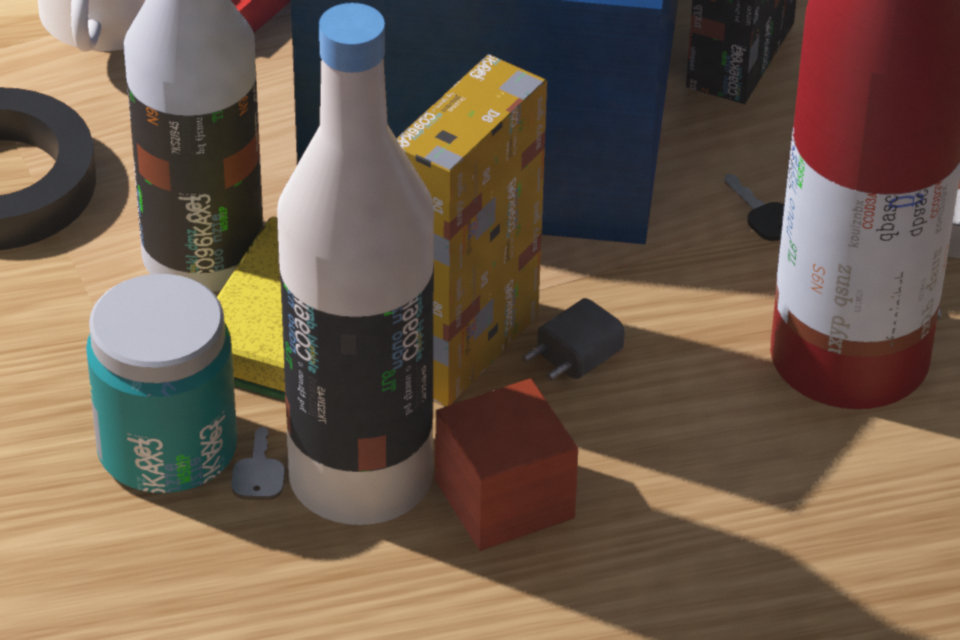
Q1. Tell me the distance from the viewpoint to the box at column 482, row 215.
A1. Looks like 5.3 ft.

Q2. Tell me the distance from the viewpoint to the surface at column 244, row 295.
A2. Looks like 5.6 ft.

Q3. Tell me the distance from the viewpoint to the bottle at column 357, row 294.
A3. Looks like 5.0 ft.

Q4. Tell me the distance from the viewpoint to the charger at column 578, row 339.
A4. Looks like 5.6 ft.

